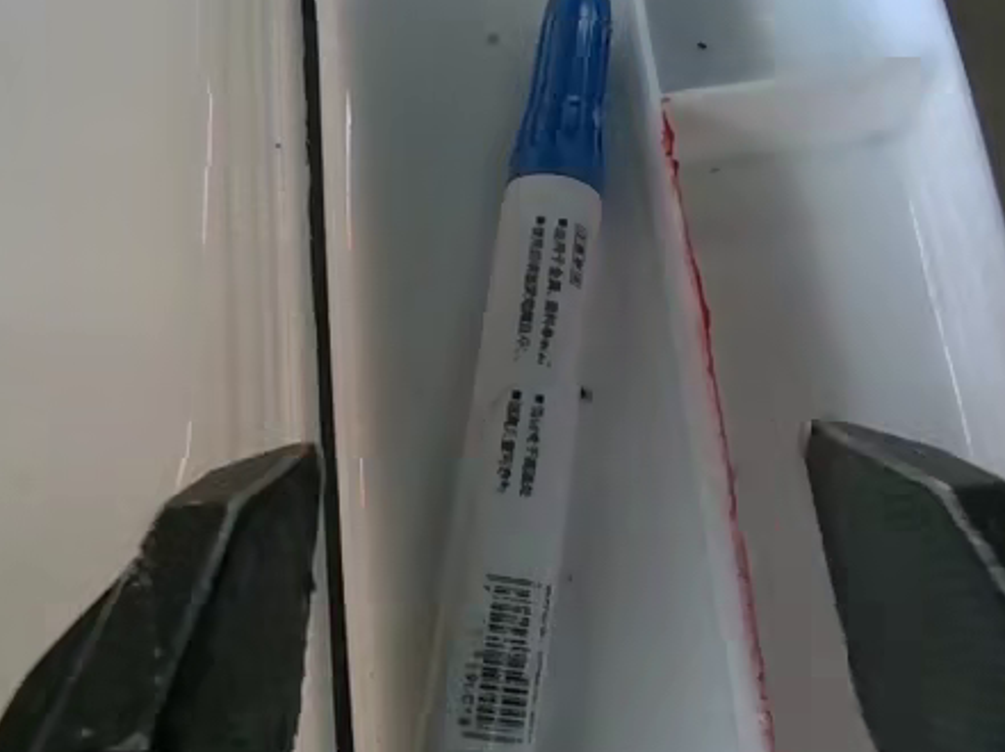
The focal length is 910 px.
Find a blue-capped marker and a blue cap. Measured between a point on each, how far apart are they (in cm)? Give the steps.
Blue-capped marker: at (507, 541), depth: about 11.0 cm
Blue cap: at (561, 135), depth: about 12.7 cm
Difference across the image: about 5.6 cm
Depth difference = 12.7 - 11.0 = 1.7 cm
Straight-line distance = sqrt(difference across the image^2 + depth difference^2) = sqrt(5.6^2 + 1.7^2) = 5.9 cm
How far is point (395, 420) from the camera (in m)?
0.120
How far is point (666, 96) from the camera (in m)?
0.131
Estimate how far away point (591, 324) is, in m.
0.124
